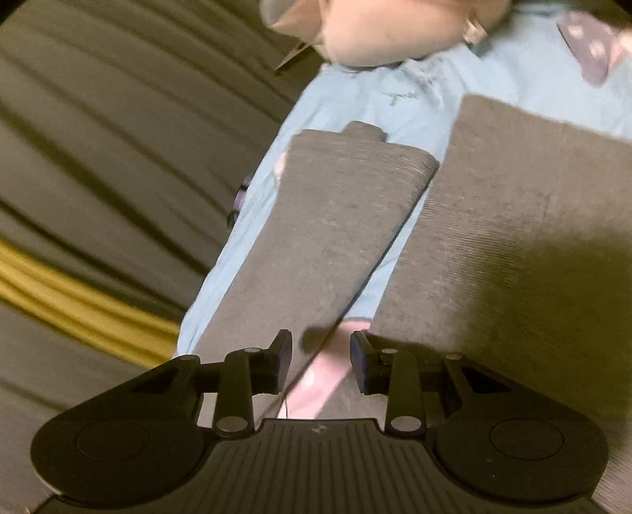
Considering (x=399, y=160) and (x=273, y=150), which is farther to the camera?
(x=273, y=150)

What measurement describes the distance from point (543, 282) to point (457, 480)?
8.8cm

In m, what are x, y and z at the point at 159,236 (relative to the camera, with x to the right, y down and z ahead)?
(-0.569, -0.105, 0.925)

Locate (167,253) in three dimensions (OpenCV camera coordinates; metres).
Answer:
(-0.541, -0.045, 0.942)

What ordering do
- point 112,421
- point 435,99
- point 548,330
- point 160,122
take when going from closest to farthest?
point 112,421
point 548,330
point 435,99
point 160,122

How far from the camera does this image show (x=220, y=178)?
0.99 metres

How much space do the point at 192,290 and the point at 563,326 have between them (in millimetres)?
1094

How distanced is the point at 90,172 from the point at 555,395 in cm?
115.9

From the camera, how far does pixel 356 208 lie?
185 millimetres

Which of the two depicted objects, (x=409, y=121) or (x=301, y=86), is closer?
(x=409, y=121)

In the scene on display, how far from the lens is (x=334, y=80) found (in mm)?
337

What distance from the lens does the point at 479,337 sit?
10.5cm

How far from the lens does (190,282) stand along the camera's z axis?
3.306 feet

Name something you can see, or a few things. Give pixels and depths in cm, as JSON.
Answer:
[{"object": "plush toy", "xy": [395, 28], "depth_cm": 19.0}]

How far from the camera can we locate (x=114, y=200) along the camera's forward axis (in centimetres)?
81.5

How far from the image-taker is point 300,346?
0.18m

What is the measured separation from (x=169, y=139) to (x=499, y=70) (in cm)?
101.9

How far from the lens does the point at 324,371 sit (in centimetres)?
15.8
